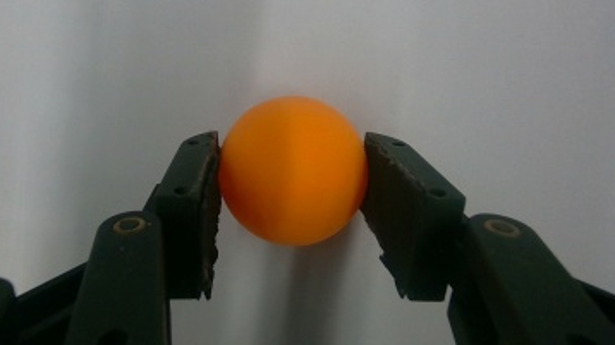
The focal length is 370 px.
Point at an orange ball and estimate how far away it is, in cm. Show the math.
Position in the image: (292, 169)
Edges: (220, 162), (365, 178)
Apparent size = √((365 - 220)² + (178 - 162)²) = 146 px
Real size ≈ 3.4 cm
Depth = focal length × real size / apparent size = 370 × 3.4 / 146 = 8.6 cm
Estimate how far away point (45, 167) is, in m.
0.139
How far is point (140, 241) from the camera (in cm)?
6.2
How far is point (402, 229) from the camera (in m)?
0.075
